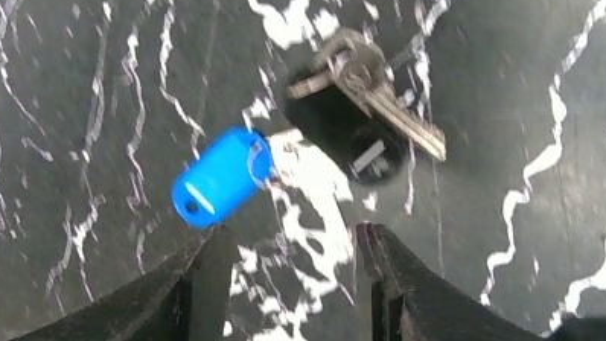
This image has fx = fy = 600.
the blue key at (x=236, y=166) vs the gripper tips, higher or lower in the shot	Higher.
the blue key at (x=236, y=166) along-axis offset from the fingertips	0.056m.
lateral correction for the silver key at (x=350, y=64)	Right.
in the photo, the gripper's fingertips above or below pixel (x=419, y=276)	Above.
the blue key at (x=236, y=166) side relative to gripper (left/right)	Left.
